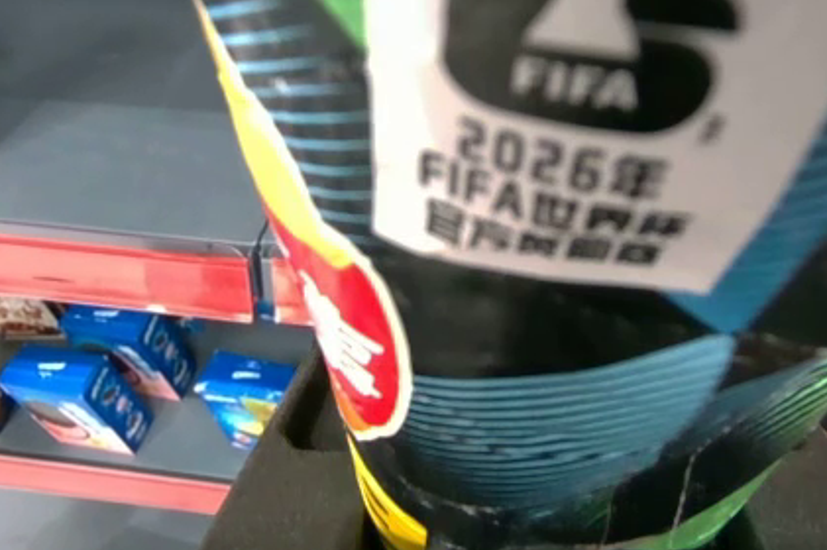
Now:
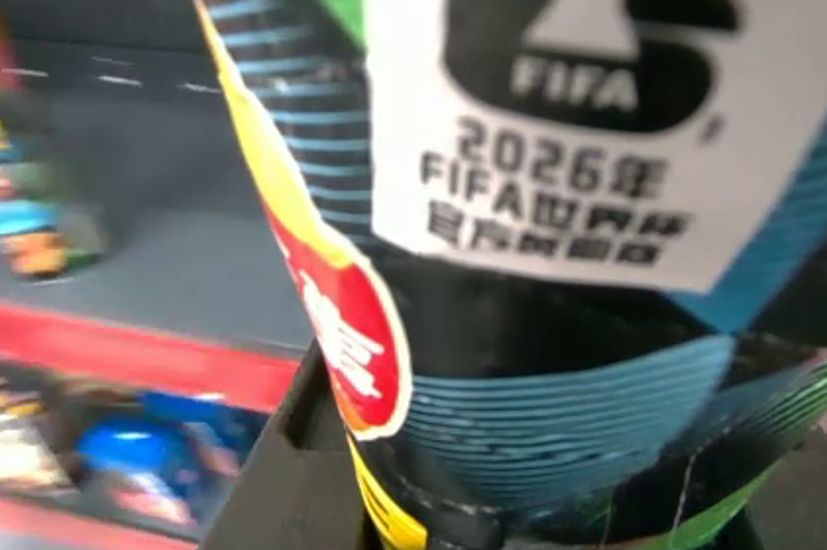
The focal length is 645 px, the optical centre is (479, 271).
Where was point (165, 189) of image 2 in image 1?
[53, 81]
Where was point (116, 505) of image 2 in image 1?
[48, 440]
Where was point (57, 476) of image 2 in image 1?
out of view
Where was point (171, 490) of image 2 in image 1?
[105, 419]
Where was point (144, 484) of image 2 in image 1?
[74, 415]
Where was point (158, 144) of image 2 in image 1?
[39, 32]
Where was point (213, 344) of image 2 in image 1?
[124, 246]
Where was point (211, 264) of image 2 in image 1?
[114, 160]
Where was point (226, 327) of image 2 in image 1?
[138, 226]
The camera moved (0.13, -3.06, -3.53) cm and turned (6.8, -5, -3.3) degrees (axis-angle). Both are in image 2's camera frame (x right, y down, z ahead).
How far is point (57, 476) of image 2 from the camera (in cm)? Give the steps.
Same point in image 1: out of view, so can't triangulate
Depth ≈ 75.4 cm
